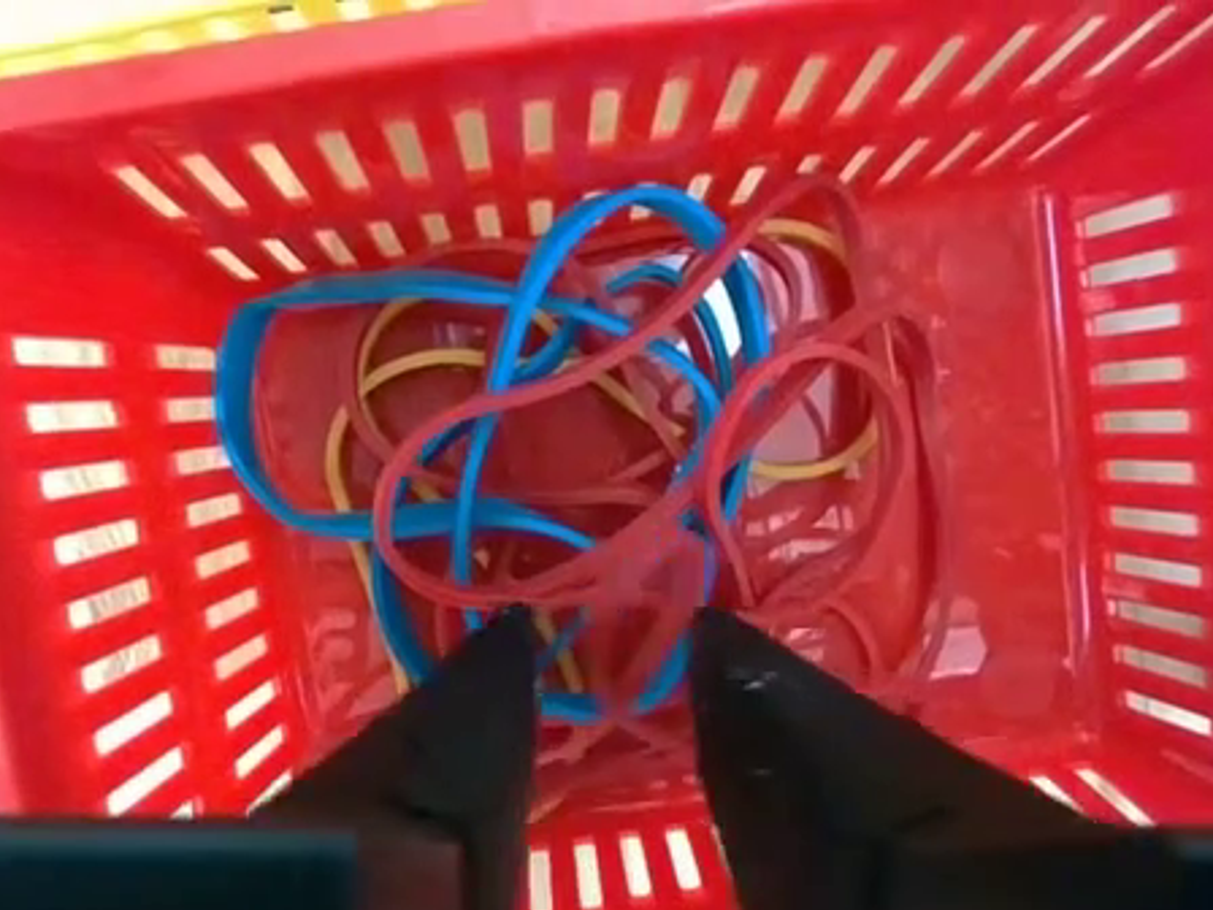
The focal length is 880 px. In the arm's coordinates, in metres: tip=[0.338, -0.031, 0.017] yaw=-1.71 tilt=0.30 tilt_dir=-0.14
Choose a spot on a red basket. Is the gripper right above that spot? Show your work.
Red basket: at (1116, 158)
Going straight down, the gripper lands at: (607, 618)
Error right in the image ≈ 0.067 m
Error up in the image ≈ 0.063 m
Image right, in the arm's axes = (cos(yaw), sin(yaw)) = (cos(-1.71), sin(-1.71)) = (-0.139, -0.990)
Image up, in the arm's axes = (-sin(yaw), cos(yaw)) = (0.990, -0.139)
Move = error right × image right + error up × image up = 0.067 × (-0.139, -0.990) + 0.063 × (0.990, -0.139) = (0.053, -0.075) m
New position = tip + move = (0.338, -0.031) + (0.053, -0.075) = (0.391, -0.106) m
Distance to move = √(0.053² + (-0.075)²) = 0.092 m
Lined up (within 0.02 m)? 0.092 ≥ 0.02, so no
